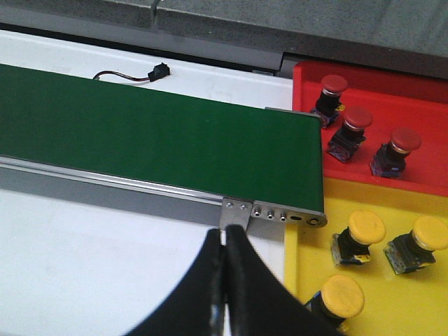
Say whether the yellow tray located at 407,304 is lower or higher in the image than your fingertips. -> Lower.
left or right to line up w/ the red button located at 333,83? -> Right.
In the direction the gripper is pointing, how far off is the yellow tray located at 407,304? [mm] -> Approx. 205 mm.
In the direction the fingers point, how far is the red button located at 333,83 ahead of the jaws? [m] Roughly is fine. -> Approx. 0.41 m.
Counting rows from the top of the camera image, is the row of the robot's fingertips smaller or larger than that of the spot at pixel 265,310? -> Smaller.
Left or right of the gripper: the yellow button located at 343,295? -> Right.
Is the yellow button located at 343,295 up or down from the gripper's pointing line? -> Down.
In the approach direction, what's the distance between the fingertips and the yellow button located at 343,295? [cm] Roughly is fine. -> Approx. 15 cm.
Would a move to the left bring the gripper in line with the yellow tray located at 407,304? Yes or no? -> No.
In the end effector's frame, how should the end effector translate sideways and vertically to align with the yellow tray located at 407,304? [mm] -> Right by 199 mm / down by 212 mm.
